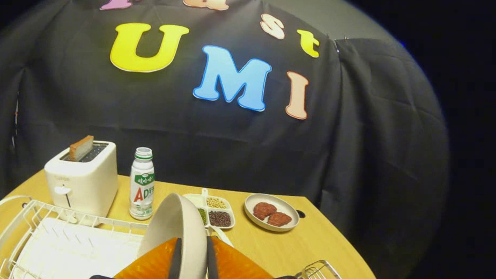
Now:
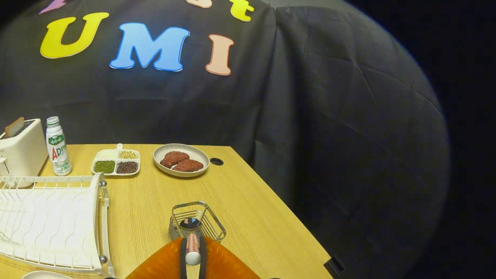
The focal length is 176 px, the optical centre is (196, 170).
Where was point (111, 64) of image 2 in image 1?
[195, 92]
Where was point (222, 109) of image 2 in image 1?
[297, 155]
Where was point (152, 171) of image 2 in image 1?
[245, 224]
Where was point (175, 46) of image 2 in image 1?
[258, 82]
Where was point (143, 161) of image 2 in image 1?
[234, 212]
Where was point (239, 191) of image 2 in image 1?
[327, 247]
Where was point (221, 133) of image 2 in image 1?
[293, 182]
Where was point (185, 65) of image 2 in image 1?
[267, 105]
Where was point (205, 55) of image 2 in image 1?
[284, 95]
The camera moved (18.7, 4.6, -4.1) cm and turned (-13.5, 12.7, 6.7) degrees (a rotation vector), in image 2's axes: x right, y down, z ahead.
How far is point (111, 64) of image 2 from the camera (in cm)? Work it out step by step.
In image 1: (195, 92)
Lens distortion: too large to triangulate
Depth ≈ 59.7 cm
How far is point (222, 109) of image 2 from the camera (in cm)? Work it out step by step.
In image 1: (297, 155)
Lens distortion: too large to triangulate
Depth ≈ 95.4 cm
